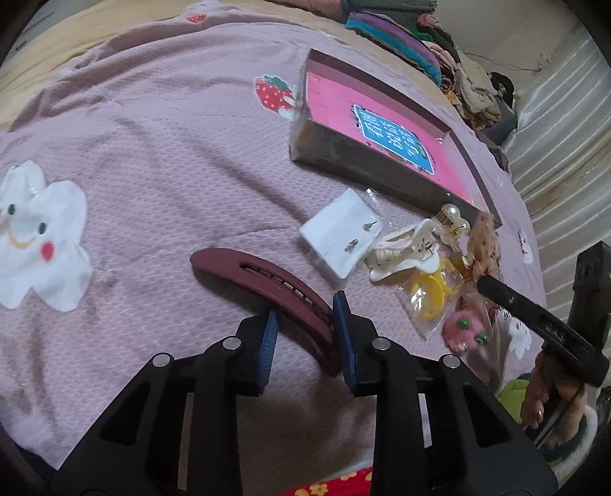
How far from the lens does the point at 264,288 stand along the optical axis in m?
0.106

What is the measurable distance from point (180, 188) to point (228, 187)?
0.030 metres

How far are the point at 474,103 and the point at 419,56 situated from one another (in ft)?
2.543

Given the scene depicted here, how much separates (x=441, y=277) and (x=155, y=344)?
0.208 meters

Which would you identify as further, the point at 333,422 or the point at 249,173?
the point at 249,173

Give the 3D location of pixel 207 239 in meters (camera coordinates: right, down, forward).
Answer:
(-0.054, -0.002, 0.122)

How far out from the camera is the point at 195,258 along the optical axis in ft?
0.357

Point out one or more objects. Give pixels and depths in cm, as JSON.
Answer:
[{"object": "bag", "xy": [427, 293], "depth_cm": 16.8}, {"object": "long maroon hair clip", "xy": [259, 276], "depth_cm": 10.9}, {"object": "pink pompom", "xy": [463, 327], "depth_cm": 15.3}, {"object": "pearl clip", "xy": [451, 217], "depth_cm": 20.2}, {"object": "earring card", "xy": [339, 232], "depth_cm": 14.6}]

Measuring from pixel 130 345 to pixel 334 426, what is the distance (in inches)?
4.64

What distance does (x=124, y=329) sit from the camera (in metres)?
0.088

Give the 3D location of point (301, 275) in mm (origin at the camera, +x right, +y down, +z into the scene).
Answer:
(-2, 18, 137)

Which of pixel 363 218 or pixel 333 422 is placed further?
pixel 363 218

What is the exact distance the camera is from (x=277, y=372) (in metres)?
0.107

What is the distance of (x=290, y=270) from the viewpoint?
0.135m

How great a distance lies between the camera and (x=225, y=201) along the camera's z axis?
13.4 centimetres

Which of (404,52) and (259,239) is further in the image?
(404,52)

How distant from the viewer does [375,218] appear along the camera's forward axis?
0.560ft

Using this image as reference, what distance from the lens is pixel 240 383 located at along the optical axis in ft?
0.203
